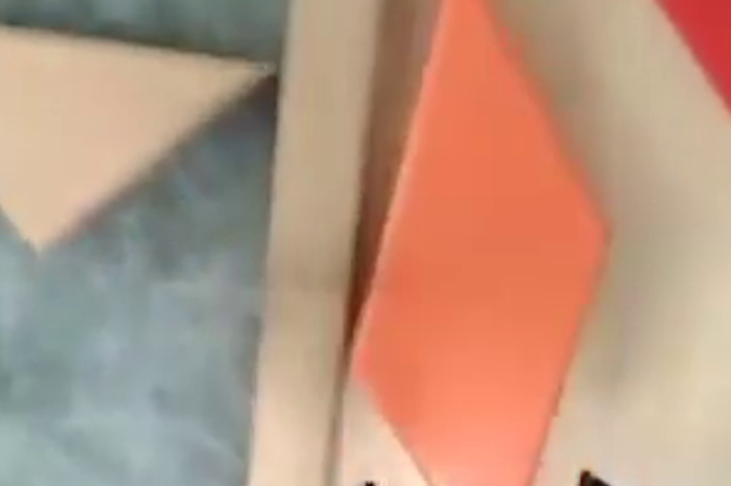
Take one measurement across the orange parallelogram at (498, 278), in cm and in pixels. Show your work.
True span ≈ 2.6 cm
Endpoints: (379, 248), (589, 302)
Span in pixels = √((589 − 379)² + (302 − 248)²) = 217 px
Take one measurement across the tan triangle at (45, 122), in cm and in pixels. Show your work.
True span ≈ 2.4 cm
Endpoints: (29, 239), (58, 32)
Span in pixels = √((58 − 29)² + (239 − 32)²) = 209 px
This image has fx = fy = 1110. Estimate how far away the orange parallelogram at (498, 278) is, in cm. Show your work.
Distance from the camera = focal length × true span ÷ span in pixels = 1110 × 2.6 ÷ 217 = 13.3 cm
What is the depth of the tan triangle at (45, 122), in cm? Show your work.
Distance from the camera = focal length × true span ÷ span in pixels = 1110 × 2.4 ÷ 209 = 12.7 cm
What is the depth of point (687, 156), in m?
0.136
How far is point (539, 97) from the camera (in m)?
0.130
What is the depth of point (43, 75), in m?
0.127
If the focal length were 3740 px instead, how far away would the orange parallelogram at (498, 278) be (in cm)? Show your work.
Distance from the camera = focal length × true span ÷ span in pixels = 3740 × 2.6 ÷ 217 = 44.8 cm
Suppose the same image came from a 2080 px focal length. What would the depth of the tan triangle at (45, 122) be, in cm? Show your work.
Distance from the camera = focal length × true span ÷ span in pixels = 2080 × 2.4 ÷ 209 = 23.9 cm
